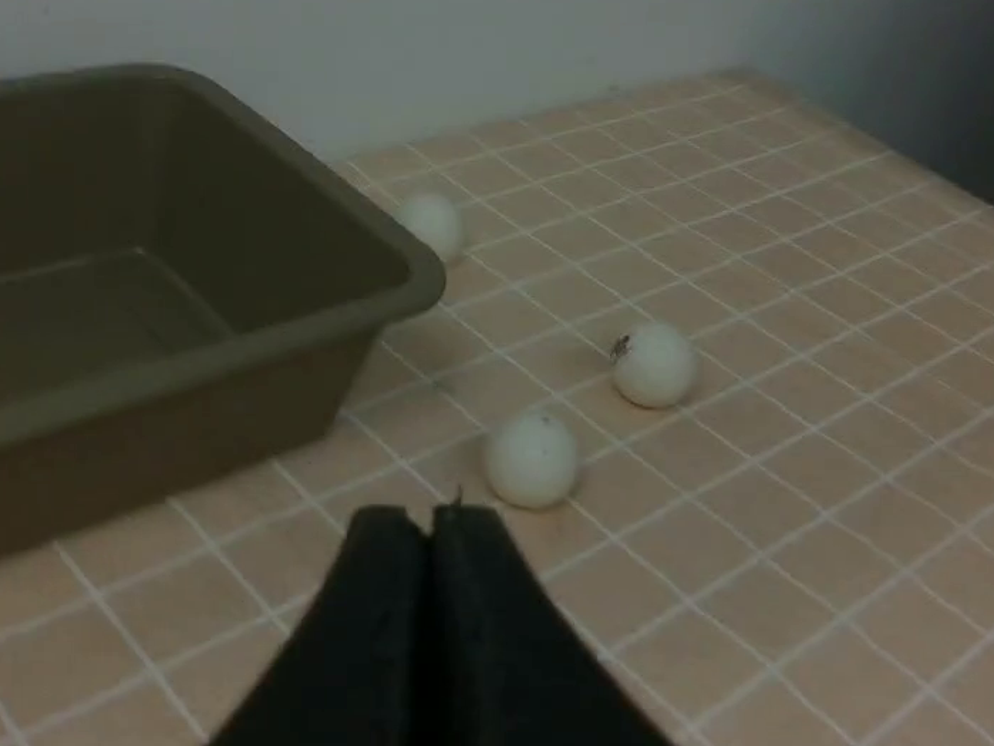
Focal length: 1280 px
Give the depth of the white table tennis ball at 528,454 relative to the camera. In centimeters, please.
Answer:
Roughly 53 centimeters from the viewpoint.
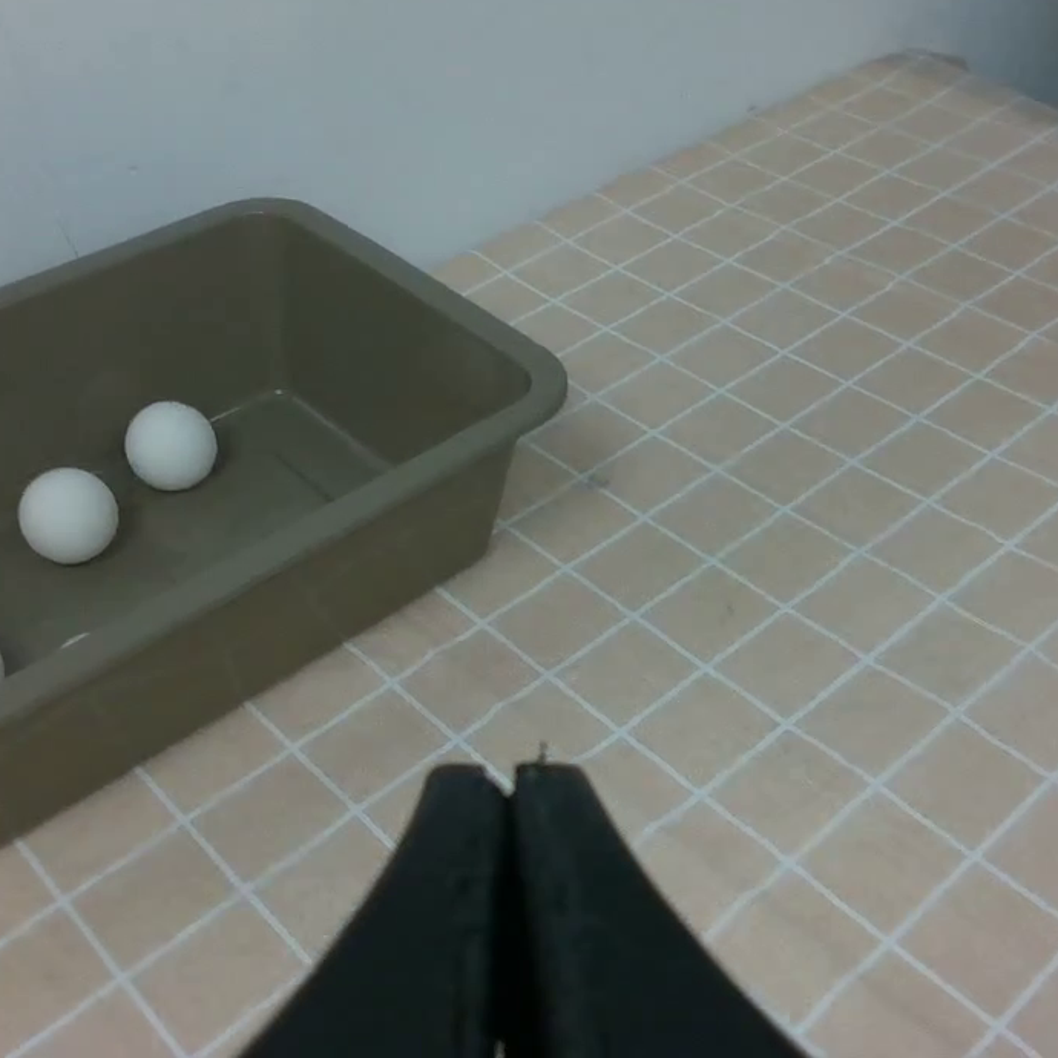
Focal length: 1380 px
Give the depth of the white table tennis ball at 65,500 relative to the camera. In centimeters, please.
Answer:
Roughly 59 centimeters from the viewpoint.
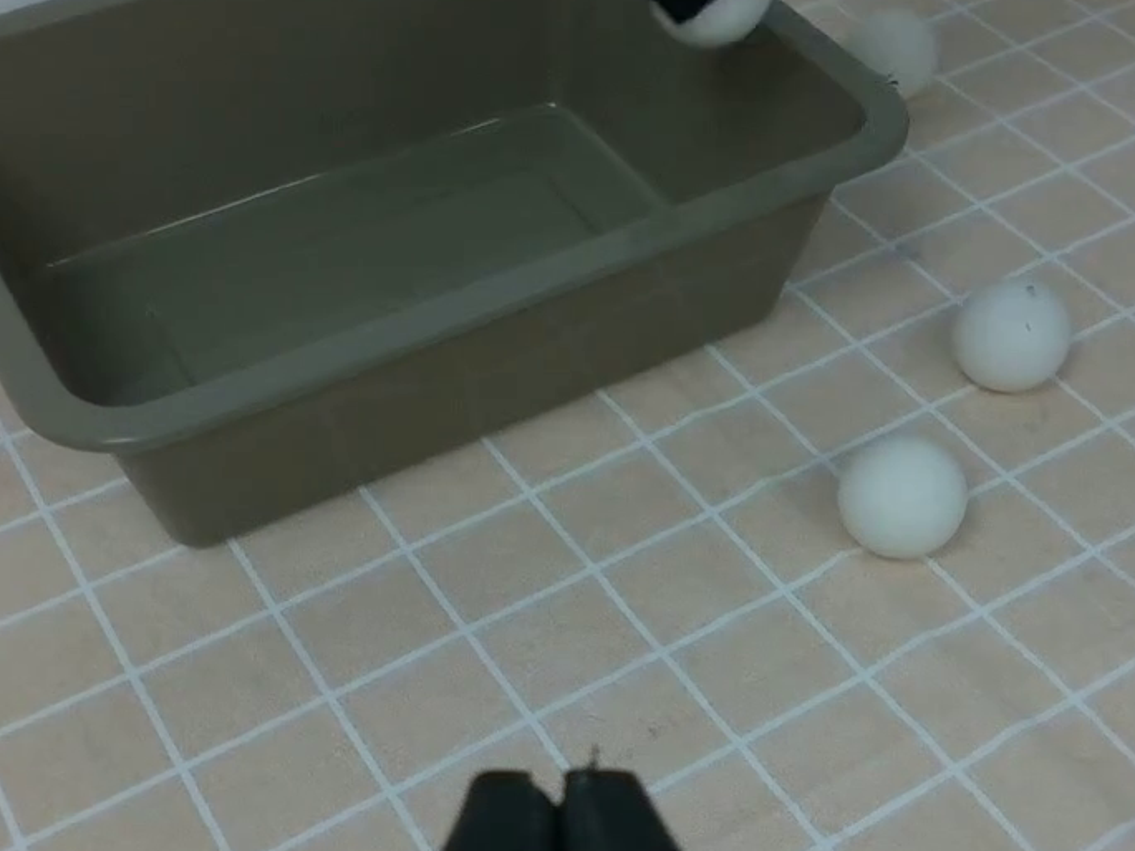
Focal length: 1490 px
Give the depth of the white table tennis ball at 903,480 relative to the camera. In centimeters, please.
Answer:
Roughly 48 centimeters from the viewpoint.
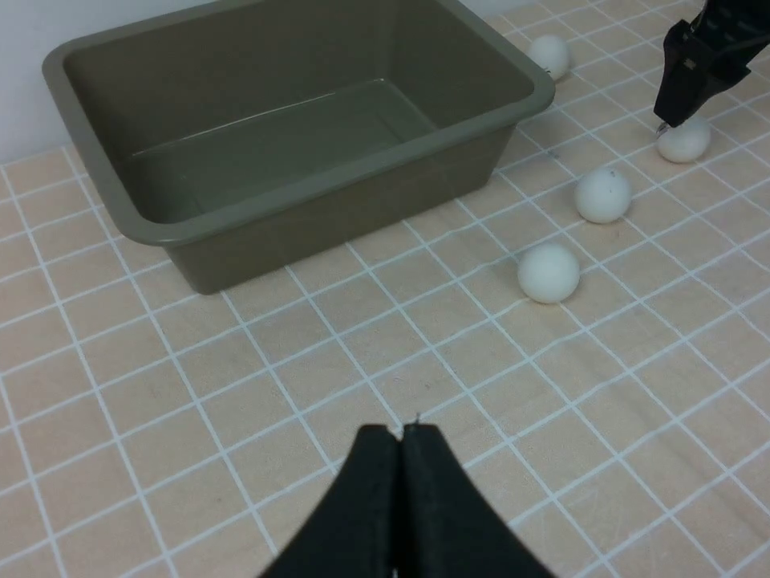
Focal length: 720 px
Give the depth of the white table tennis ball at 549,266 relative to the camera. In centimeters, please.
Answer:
Roughly 48 centimeters from the viewpoint.
